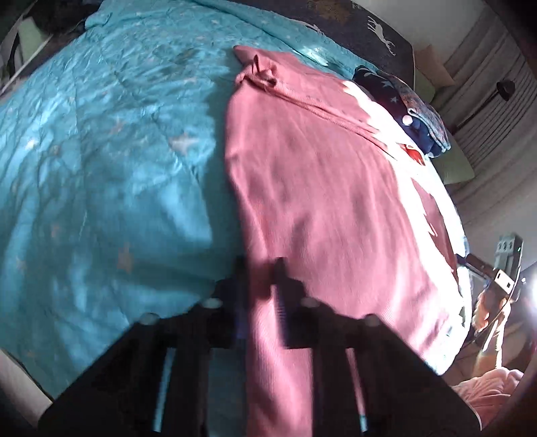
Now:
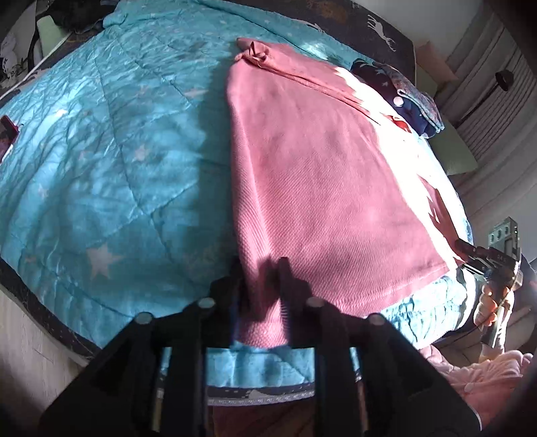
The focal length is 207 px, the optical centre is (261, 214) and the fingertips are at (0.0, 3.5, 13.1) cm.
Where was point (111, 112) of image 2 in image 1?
[82, 157]
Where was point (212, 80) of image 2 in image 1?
[207, 118]
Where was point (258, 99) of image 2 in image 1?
[271, 148]
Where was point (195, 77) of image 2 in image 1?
[185, 111]
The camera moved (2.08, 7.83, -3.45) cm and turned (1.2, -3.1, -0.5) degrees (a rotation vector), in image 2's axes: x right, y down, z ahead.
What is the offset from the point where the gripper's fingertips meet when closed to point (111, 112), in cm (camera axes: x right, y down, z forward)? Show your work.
Same point in image 1: (82, 157)
Lens distortion: too large to triangulate
Estimated depth ≈ 18.8 cm
Right of the camera ≈ -19.2 cm
Down from the camera ≈ -12.9 cm
Offset = (right, down, depth) − fingertips = (-19.2, -12.9, 18.8) − (0.0, 3.5, 13.1) = (-19.2, -16.4, 5.7) cm
Between the fingers? no
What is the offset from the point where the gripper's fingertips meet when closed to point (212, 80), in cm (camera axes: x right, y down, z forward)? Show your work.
Same point in image 1: (207, 118)
Lens distortion: too large to triangulate
Estimated depth ≈ 21.2 cm
Right of the camera ≈ -6.1 cm
Down from the camera ≈ -16.4 cm
Offset = (right, down, depth) − fingertips = (-6.1, -16.4, 21.2) − (0.0, 3.5, 13.1) = (-6.1, -19.9, 8.1) cm
Between the fingers? no
